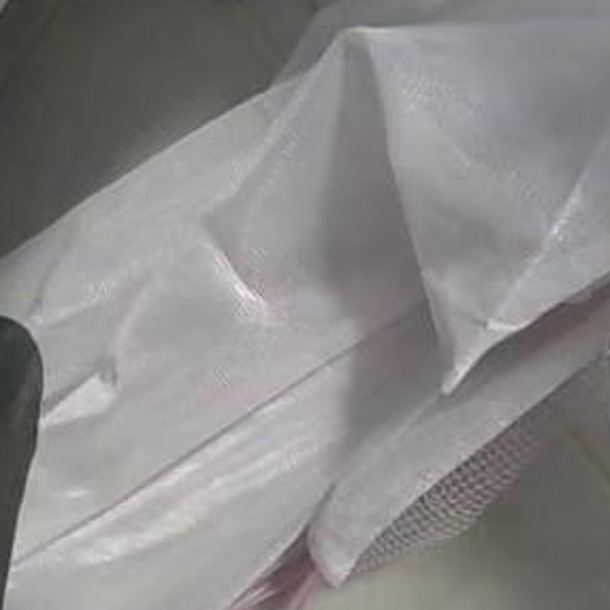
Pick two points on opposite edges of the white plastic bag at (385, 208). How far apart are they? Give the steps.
True size ≈ 15.1 cm
Edge pixels: (279, 84), (545, 395)
Apparent size = sqrt((545 - 279)^2 + (395 - 84)^2) = 409 px
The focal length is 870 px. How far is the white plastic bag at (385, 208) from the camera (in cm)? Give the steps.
Depth = focal length * true size / apparent size = 870 * 15.1 / 409 = 32.1 cm
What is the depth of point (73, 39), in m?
0.49
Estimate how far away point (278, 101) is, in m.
0.33
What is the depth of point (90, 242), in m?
0.38
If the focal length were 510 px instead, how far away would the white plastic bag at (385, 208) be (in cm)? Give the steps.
Depth = focal length * true size / apparent size = 510 * 15.1 / 409 = 18.8 cm
